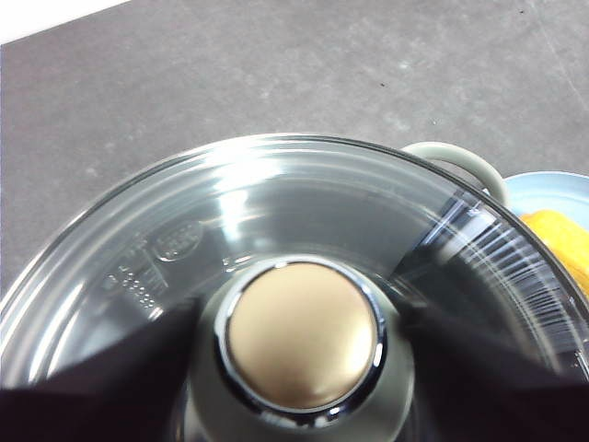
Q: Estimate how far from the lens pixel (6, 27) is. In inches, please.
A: 18.1 inches or so.
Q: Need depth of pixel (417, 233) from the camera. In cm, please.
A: About 20.8 centimetres from the camera.
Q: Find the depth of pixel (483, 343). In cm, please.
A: Looks like 9.6 centimetres.
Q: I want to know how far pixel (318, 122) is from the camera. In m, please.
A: Roughly 0.411 metres.
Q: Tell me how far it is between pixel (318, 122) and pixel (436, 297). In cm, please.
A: It comes to 24.7 centimetres.
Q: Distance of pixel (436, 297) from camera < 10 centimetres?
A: no
